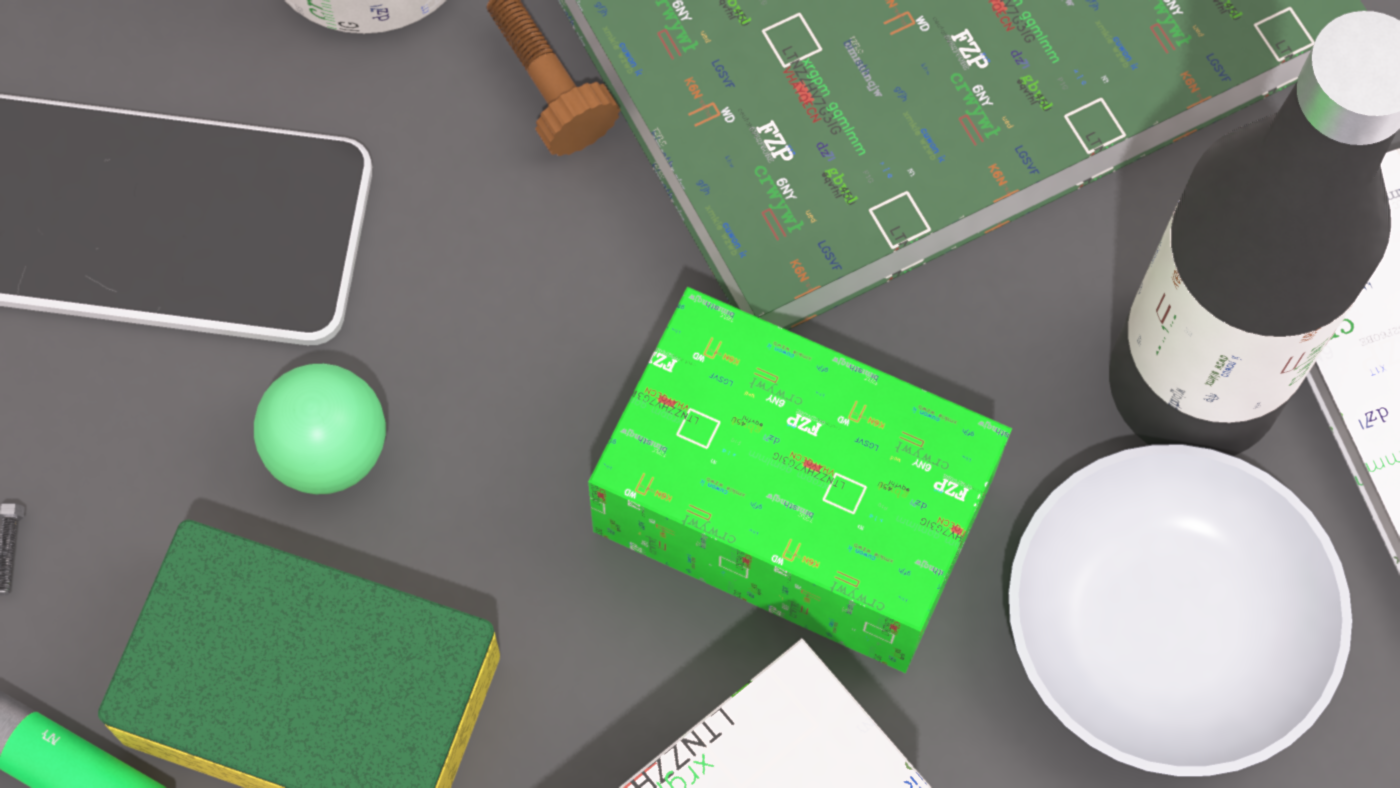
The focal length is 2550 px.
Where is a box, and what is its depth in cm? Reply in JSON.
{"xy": [795, 478], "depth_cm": 79.9}
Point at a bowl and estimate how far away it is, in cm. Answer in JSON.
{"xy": [1180, 610], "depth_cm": 83.9}
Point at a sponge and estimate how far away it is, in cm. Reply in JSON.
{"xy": [296, 672], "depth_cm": 79.5}
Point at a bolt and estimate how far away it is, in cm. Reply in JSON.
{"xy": [566, 101], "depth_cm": 87.3}
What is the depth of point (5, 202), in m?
0.880
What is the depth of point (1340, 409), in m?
0.851
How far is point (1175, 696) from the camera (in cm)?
82.9
